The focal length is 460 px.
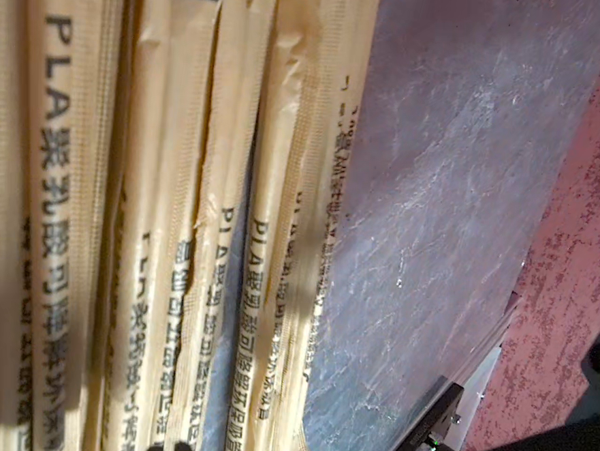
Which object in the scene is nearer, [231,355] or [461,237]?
[231,355]

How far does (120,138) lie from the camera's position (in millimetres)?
80

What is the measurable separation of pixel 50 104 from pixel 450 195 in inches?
10.34

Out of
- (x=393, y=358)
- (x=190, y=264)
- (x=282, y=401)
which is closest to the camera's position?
(x=190, y=264)

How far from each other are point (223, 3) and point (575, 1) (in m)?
0.353

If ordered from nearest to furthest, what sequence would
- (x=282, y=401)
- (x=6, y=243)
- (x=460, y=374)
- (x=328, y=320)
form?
(x=6, y=243) < (x=282, y=401) < (x=328, y=320) < (x=460, y=374)

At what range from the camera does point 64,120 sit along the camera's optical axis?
0.219 feet

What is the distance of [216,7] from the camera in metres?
0.091

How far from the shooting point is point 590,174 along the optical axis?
0.651 metres

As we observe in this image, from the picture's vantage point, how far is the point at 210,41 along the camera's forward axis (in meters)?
0.093

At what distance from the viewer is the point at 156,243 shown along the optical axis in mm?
97

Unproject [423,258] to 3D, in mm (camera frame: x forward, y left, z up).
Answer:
(300, -66, -18)

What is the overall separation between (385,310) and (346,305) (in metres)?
0.057

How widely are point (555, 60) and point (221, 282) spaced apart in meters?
0.344

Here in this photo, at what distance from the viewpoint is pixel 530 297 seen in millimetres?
720

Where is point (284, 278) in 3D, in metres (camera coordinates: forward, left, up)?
(0.157, 0.007, -0.016)

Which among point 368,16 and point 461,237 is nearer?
point 368,16

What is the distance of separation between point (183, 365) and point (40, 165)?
0.245 feet

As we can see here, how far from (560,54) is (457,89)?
0.632 ft

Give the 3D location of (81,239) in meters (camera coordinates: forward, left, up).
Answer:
(0.078, 0.040, -0.003)

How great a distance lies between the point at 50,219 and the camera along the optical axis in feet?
0.230

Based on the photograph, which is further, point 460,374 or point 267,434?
point 460,374

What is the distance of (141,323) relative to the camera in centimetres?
9.8
